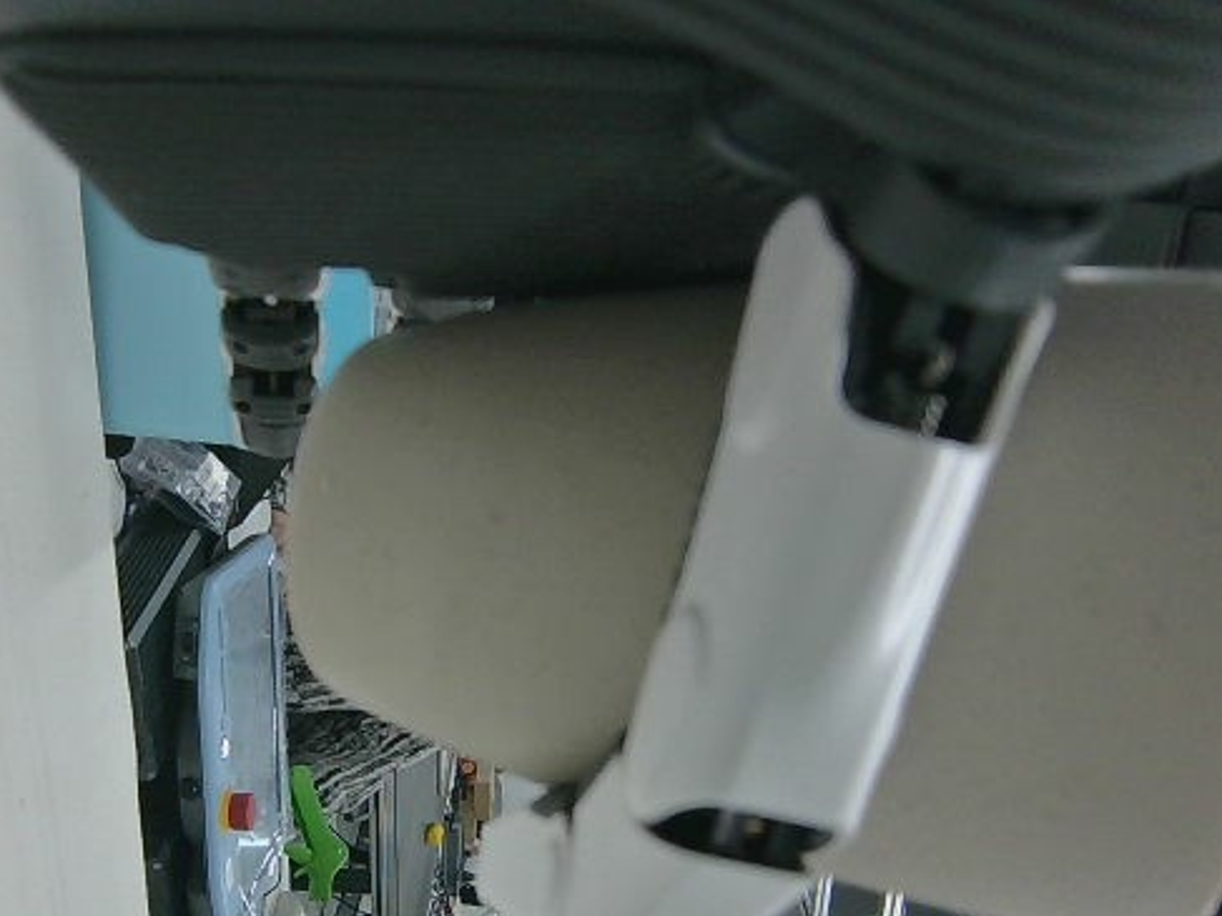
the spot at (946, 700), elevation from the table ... 28.5 cm
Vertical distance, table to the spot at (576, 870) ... 25.7 cm
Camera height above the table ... 25.4 cm
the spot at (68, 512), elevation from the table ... 0.0 cm
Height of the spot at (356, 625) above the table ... 23.4 cm
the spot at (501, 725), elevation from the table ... 24.9 cm
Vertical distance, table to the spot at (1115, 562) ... 29.7 cm
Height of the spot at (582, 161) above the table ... 25.5 cm
